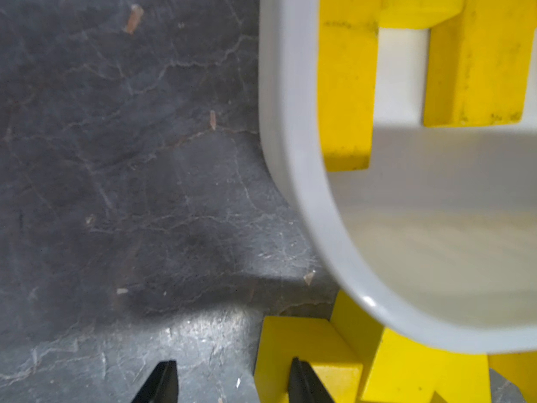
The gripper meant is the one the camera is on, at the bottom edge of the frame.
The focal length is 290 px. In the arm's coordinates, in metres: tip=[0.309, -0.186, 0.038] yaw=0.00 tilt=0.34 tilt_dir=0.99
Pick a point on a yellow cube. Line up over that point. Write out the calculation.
Yellow cube: at (300, 349)
Where the gripper would land: (217, 333)
Offset right in the picture ≈ 0.027 m
Offset up in the picture ≈ 0.003 m
Picture right, in the arm's axes = (cos(yaw), sin(yaw)) = (cos(0.00), sin(0.00)) = (1.000, 0.000)
Picture up, in the arm's axes = (-sin(yaw), cos(yaw)) = (0.000, 1.000)
Move = offset right * picture right + offset up * picture up = 0.027 * (1.000, 0.000) + 0.003 * (0.000, 1.000) = (0.027, 0.003) m
Goal = tip + move = (0.309, -0.186) + (0.027, 0.003) = (0.336, -0.183) m
Length of the move = sqrt(0.027^2 + 0.003^2) = 0.027 m
Already lined up (within 0.02 m)? 0.027 >= 0.02, so no
